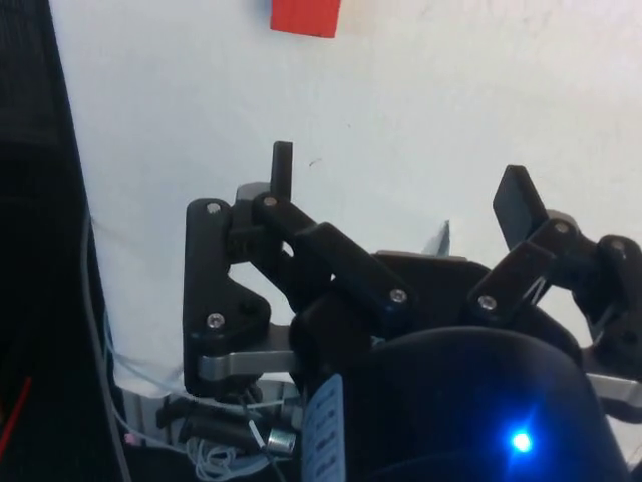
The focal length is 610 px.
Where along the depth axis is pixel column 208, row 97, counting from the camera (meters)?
0.555
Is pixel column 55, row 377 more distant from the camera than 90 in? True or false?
false
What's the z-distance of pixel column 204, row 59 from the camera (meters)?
0.531
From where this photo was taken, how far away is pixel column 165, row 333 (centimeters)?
77.9
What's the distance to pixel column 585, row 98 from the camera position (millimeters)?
546
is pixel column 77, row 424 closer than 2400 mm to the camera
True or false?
true
